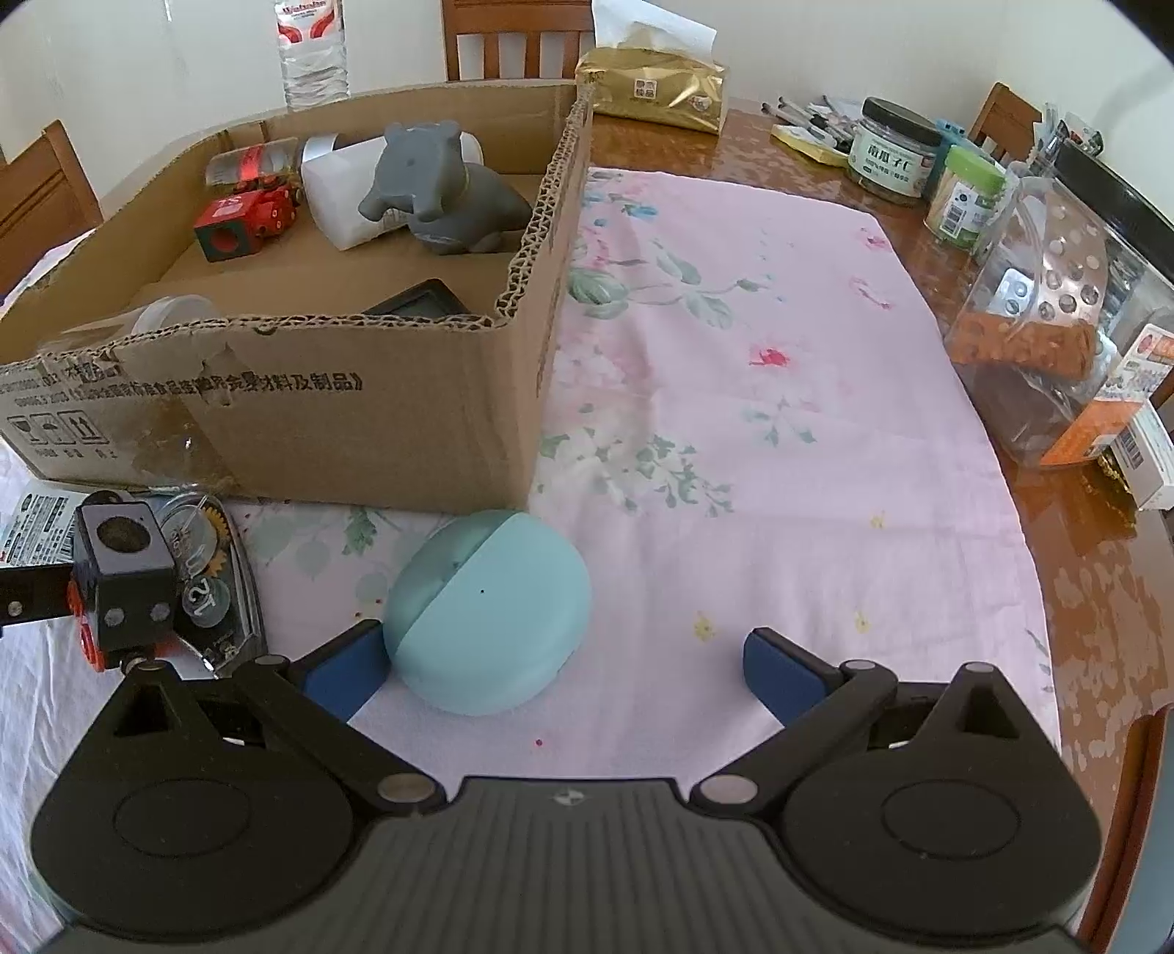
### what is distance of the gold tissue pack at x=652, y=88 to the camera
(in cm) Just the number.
36.0

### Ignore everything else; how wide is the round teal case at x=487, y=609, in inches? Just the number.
1.8

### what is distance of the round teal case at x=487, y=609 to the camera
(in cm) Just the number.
12.3

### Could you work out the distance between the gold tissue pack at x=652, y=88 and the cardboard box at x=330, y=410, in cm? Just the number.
42.3

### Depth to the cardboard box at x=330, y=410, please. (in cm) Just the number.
12.6

